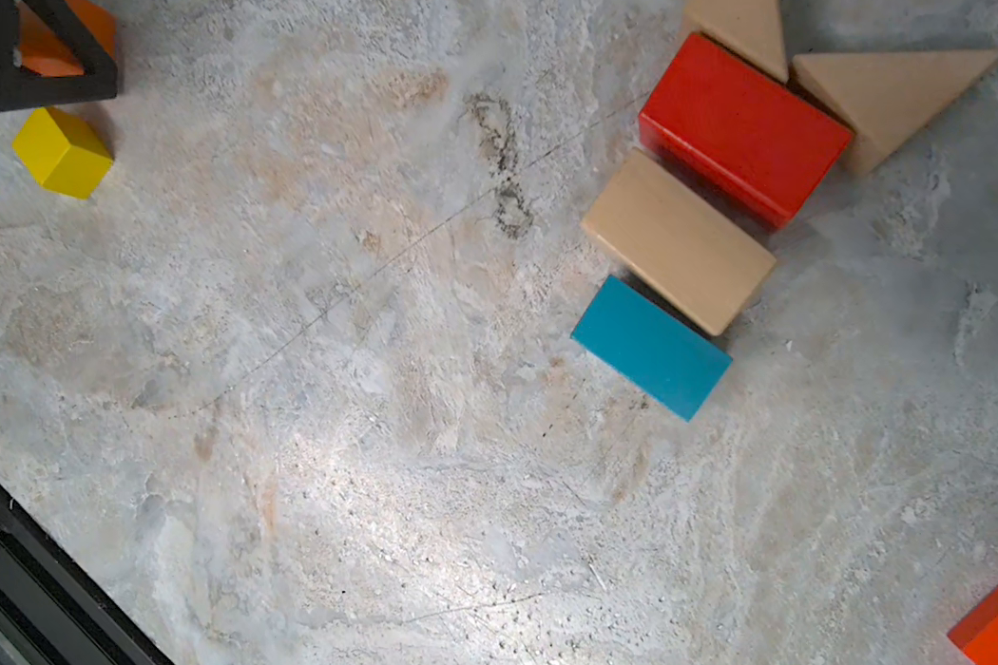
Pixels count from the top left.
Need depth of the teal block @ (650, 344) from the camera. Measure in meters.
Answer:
It's about 0.224 m away.
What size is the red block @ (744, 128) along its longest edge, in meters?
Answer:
It's about 0.059 m long.
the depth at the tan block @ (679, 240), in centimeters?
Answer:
That's 21.3 cm.
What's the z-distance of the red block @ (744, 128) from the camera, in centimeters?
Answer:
20.7 cm from the camera.
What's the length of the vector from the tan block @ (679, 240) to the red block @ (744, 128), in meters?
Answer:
Estimated: 0.038 m.
